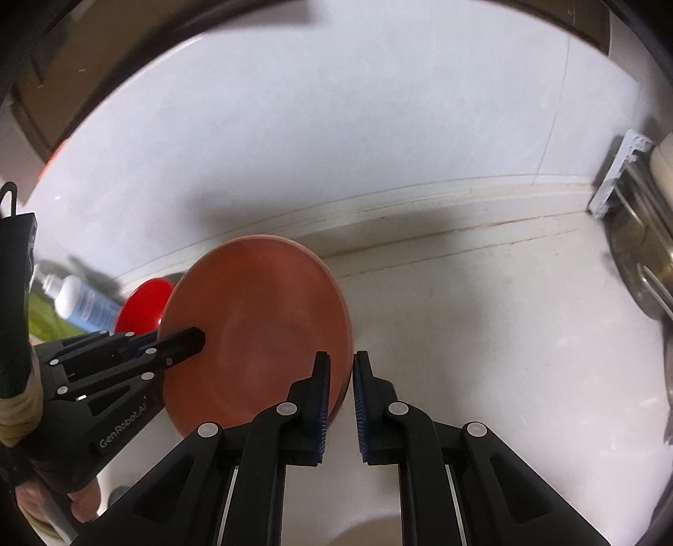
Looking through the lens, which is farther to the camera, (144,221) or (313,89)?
(144,221)

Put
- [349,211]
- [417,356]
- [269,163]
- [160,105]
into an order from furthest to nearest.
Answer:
[349,211], [417,356], [269,163], [160,105]

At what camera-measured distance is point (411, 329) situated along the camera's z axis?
22.7 cm

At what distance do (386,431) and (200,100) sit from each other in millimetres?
213

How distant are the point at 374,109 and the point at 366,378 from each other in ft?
0.582

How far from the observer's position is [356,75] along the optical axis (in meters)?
0.130

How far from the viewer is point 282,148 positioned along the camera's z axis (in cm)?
17.6

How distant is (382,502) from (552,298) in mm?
259

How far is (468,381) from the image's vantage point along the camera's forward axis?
194 millimetres

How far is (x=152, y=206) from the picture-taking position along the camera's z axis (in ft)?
0.623

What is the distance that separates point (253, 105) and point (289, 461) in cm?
19.9

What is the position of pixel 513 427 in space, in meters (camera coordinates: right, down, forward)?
(0.151, 0.121, 0.164)

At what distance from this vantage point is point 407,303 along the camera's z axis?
23.9 centimetres

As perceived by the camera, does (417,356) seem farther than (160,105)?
Yes

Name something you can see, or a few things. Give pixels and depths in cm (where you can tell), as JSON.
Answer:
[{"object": "red bowl", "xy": [143, 305], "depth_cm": 24.0}, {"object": "white bracket", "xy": [615, 173]}]

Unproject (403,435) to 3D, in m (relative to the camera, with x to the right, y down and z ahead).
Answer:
(0.019, 0.043, 0.066)

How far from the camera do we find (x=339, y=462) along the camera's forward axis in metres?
0.181

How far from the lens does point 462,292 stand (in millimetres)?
233
